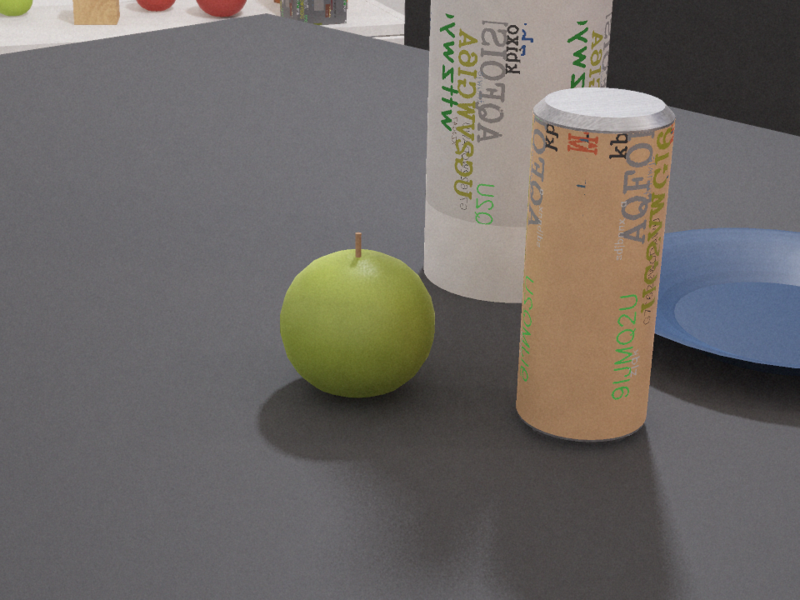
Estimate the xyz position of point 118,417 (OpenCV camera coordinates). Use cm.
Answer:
(-11.5, 4.8, 56.0)

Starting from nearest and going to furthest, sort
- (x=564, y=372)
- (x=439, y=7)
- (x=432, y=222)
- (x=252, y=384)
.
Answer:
1. (x=564, y=372)
2. (x=252, y=384)
3. (x=439, y=7)
4. (x=432, y=222)

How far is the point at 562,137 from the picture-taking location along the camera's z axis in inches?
19.68

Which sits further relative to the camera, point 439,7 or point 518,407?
point 439,7

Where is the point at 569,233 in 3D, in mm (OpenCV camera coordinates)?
(63, -25, 510)

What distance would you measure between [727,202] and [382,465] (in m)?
0.389

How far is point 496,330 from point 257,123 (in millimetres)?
390

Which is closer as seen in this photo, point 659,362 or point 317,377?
point 317,377

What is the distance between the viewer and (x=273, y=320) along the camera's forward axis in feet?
2.151

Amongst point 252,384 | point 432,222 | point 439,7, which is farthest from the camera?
point 432,222

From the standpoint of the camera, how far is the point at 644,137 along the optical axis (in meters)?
0.496

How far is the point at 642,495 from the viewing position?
0.511m

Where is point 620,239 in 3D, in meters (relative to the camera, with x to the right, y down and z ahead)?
(0.082, -0.022, 0.508)

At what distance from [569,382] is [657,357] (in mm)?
106

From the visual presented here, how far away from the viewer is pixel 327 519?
0.491 metres

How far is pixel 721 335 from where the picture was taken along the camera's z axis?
639 mm

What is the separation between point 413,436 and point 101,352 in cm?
15.9

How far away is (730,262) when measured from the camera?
71.2 cm

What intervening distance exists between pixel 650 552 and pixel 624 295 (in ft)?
0.324

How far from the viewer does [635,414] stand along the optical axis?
54.4cm

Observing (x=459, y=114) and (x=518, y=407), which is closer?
(x=518, y=407)

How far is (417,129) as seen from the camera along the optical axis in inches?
38.42

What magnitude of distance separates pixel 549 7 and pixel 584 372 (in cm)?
18.8
